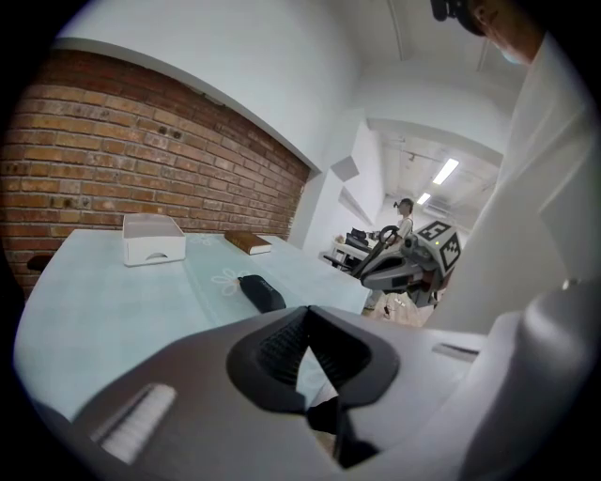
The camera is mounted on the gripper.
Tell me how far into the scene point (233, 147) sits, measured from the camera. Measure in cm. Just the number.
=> 66
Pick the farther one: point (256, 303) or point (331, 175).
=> point (331, 175)
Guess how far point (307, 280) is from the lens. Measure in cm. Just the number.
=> 59
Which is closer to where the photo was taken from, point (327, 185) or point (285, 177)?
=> point (285, 177)
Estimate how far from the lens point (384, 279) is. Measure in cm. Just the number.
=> 21
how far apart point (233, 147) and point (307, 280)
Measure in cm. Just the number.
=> 80
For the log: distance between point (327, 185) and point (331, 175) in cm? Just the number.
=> 11
